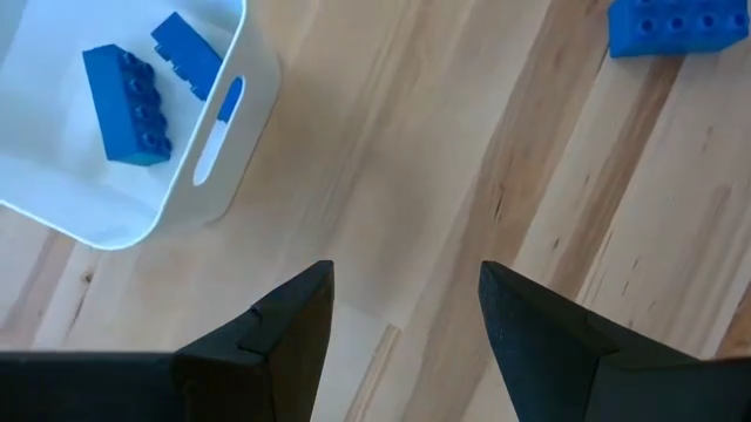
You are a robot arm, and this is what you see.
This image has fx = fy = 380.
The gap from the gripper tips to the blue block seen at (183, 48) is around 19.4 cm.
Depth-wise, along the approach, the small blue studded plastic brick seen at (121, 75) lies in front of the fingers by 13.0 cm.
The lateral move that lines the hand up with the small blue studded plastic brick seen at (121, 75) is 15.6 cm to the left.
